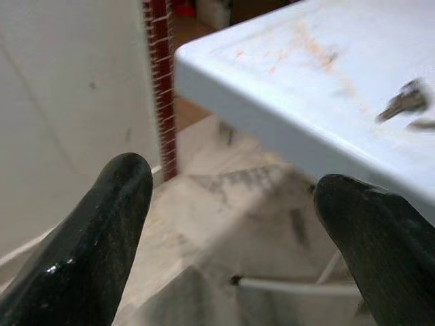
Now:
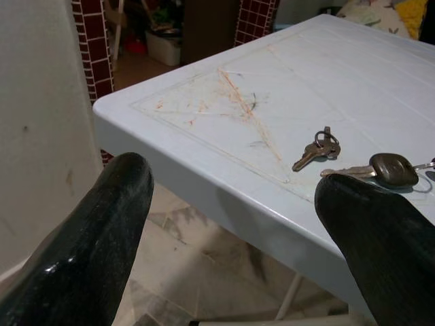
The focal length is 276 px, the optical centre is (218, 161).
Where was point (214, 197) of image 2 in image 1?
[299, 141]
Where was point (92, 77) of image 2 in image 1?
[153, 35]
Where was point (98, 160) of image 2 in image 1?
[153, 121]
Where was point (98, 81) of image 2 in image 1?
[158, 40]
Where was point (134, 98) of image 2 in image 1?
[214, 46]
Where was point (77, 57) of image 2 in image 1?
[140, 14]
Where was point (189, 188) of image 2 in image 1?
[272, 132]
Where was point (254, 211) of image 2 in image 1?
[343, 154]
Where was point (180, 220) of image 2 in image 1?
[225, 184]
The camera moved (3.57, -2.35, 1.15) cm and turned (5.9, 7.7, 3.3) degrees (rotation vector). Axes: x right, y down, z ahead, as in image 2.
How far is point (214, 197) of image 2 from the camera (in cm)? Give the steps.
Same point in image 1: (299, 141)
Lens distortion: small
Without the rotation = (299, 141) rotated by (-5.9, -7.7, -3.3) degrees = (259, 166)
Parallax in x = 259 − 214 = 45 px
Pixels from centre = 259 − 218 = 41 px
Depth = (focal length × move right − pixels from centre × move ahead) ÷ parallax = (276 × 3.57 − 41 × 1.15) ÷ 45 = (985.32 − 47.15) ÷ 45 = 938.17 ÷ 45 = 20.8 cm
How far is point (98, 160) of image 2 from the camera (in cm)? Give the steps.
Same point in image 1: (153, 121)
Lens distortion: small
Without the rotation = (153, 121) rotated by (-5.9, -7.7, -3.3) degrees = (112, 154)
Parallax in x = 112 − 98 = 14 px
Pixels from centre = 112 − 218 = -106 px
Depth = (focal length × move right − pixels from centre × move ahead) ÷ parallax = (276 × 3.57 − (-106) × 1.15) ÷ 14 = (985.32 − (-121.9)) ÷ 14 = 1107.22 ÷ 14 = 79.1 cm
